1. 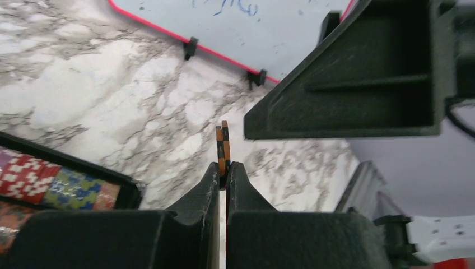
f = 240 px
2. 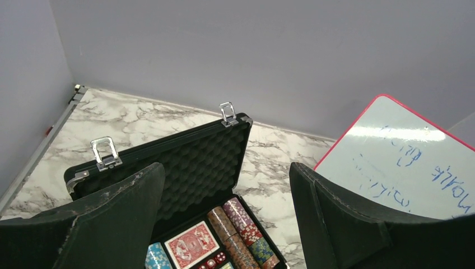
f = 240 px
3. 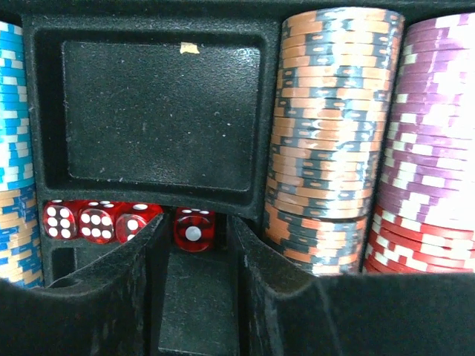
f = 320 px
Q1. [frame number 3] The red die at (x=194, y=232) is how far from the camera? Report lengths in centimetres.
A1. 14.4 centimeters

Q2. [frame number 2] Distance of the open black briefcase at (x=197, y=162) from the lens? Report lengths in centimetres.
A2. 44.0 centimeters

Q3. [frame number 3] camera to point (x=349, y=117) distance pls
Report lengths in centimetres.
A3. 10.7 centimeters

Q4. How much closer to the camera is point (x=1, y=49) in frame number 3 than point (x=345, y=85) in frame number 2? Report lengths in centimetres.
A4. 57.3 centimeters

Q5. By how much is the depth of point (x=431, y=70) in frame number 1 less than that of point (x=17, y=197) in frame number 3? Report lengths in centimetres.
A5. 3.5 centimeters

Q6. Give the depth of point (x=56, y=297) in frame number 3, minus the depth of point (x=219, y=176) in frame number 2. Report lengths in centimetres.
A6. -47.6 centimeters

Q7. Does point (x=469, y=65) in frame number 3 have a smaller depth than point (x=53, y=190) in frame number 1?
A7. Yes

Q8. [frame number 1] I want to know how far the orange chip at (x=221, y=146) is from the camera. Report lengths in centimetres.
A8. 14.3 centimeters

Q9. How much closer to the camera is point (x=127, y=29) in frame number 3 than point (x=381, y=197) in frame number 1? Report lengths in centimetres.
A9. 57.8 centimeters

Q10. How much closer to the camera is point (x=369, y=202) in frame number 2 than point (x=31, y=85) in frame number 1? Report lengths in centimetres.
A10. 19.6 centimeters

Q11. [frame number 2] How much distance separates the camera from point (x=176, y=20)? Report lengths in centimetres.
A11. 56.0 centimeters

